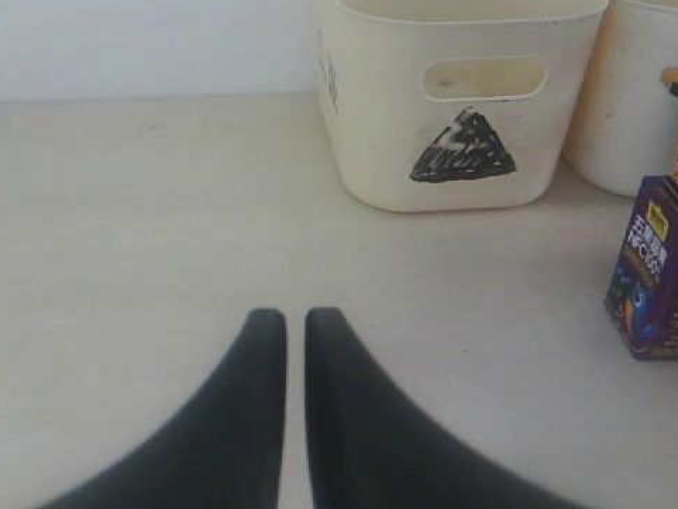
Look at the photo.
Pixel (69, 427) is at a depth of 34.5 centimetres.
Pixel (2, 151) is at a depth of 57.4 centimetres.
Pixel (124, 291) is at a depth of 43.0 centimetres.
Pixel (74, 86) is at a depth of 65.3 centimetres.
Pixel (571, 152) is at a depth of 54.7 centimetres.
